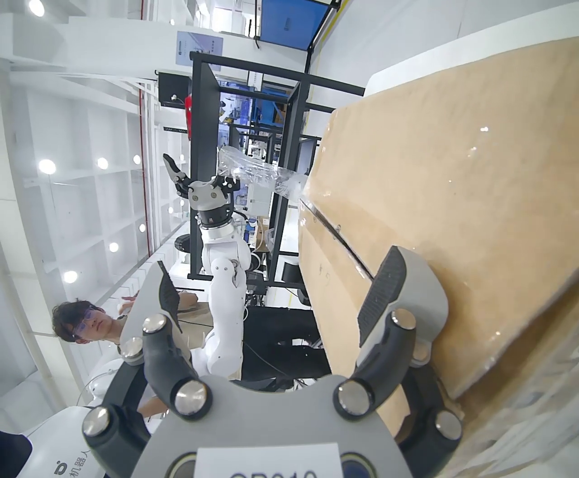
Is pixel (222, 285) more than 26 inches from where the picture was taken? no
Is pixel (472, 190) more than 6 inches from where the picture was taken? no
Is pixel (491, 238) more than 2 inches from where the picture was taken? yes
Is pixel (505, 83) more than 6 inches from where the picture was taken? no
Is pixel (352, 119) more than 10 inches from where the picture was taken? no
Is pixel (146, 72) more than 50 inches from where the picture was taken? yes
